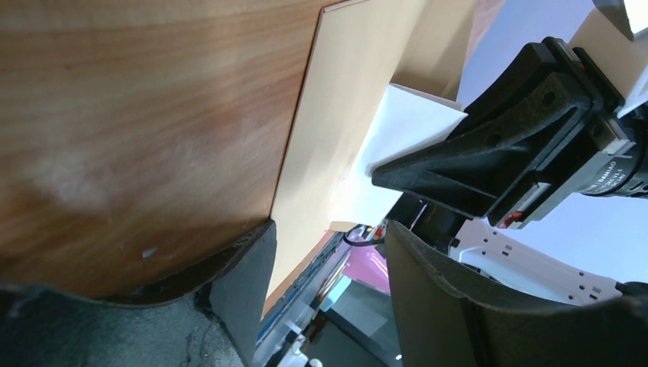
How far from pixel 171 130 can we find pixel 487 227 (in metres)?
0.490

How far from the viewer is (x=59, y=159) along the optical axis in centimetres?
4.7

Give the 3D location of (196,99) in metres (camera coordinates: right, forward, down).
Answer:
(-0.026, 0.064, -0.017)

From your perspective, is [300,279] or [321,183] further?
[300,279]

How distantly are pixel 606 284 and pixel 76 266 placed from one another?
0.530m

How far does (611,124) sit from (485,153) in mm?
56

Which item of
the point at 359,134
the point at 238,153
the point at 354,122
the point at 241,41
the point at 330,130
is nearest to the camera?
the point at 241,41

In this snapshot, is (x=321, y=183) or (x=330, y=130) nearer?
(x=330, y=130)

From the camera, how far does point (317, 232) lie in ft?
0.834

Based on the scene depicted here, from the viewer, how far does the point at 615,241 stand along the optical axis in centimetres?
68.5

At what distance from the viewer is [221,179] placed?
0.297 feet

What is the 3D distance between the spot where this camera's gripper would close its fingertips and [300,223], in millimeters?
50

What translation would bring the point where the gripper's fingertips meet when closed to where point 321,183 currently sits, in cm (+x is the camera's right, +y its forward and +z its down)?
(-0.3, 3.4, -1.9)

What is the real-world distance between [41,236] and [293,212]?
0.403 feet

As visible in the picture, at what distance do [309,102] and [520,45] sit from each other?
671 mm

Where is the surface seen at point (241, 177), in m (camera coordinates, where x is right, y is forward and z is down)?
(-0.027, 0.100, -0.003)

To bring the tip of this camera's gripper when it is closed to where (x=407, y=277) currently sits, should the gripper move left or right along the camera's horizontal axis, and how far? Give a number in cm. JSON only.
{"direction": "right", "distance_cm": 2.6}

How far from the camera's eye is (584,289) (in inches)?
15.96

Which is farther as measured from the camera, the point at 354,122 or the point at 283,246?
the point at 283,246

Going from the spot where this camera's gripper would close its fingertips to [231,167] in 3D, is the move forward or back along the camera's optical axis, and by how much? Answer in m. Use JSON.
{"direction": "back", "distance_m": 0.058}

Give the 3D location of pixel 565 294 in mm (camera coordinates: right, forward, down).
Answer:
(295, 410, 136)

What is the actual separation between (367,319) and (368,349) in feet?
1.294

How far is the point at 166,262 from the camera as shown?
0.092 m

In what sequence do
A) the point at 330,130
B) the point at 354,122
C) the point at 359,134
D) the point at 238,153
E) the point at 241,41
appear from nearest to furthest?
the point at 241,41, the point at 238,153, the point at 330,130, the point at 354,122, the point at 359,134

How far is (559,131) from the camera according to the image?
6.37 inches

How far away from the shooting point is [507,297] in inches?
2.73

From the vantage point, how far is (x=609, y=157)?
6.31 inches
